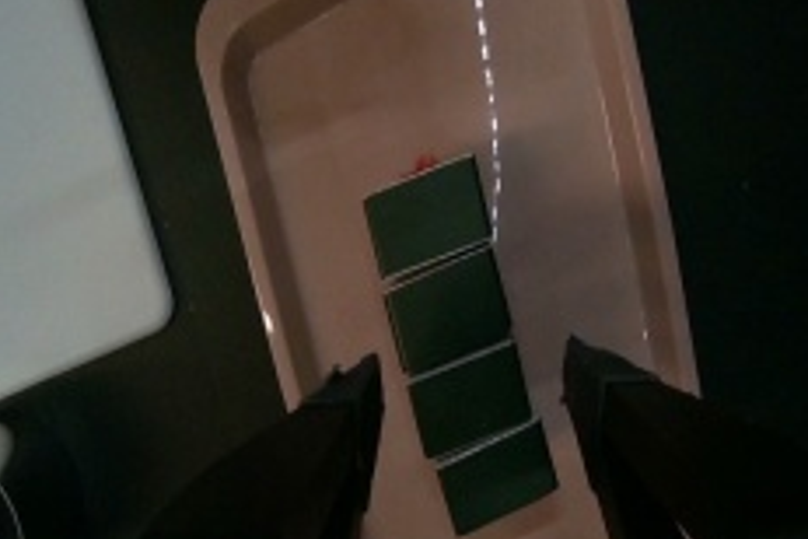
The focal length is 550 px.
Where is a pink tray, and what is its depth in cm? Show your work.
Pixel: (299, 78)
Edge pixels: (267, 324), (665, 225)
Apparent size = √((665 − 267)² + (324 − 225)²) = 410 px
Actual size ≈ 14.7 cm
Distance from the camera = focal length × actual size / apparent size = 550 × 14.7 / 410 = 19.7 cm
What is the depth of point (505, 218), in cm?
20.6
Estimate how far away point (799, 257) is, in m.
0.211
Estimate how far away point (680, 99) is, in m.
0.203
